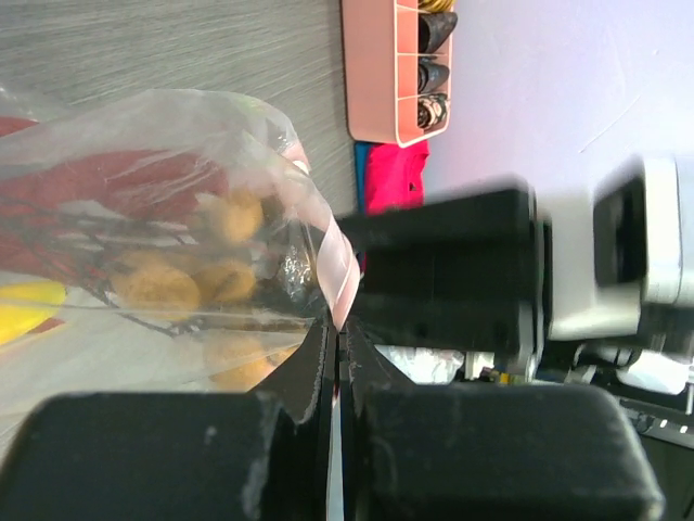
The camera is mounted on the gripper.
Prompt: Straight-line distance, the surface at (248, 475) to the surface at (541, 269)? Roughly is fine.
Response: about 17 centimeters

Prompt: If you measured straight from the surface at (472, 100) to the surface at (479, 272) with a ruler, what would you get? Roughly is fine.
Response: about 67 centimeters

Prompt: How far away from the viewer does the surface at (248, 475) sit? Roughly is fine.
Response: about 3 centimeters

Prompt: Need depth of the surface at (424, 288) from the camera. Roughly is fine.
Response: about 20 centimeters

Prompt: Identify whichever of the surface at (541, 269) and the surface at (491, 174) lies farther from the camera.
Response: the surface at (491, 174)

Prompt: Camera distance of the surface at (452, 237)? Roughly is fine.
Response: about 18 centimeters

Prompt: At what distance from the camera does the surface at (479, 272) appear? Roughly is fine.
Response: about 18 centimeters

